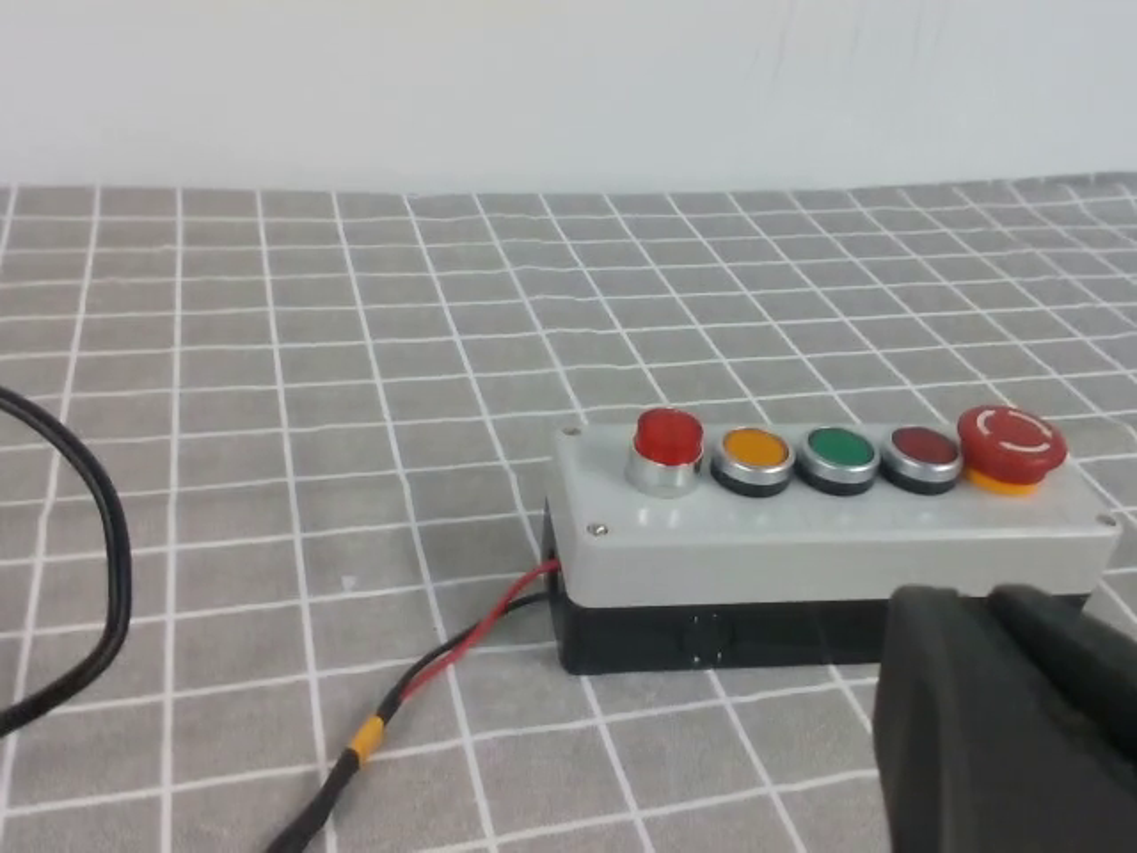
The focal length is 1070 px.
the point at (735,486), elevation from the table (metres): 0.070
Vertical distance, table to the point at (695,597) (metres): 0.040
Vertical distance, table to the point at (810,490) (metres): 0.068
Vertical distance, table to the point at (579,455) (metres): 0.066
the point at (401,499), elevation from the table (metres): 0.000
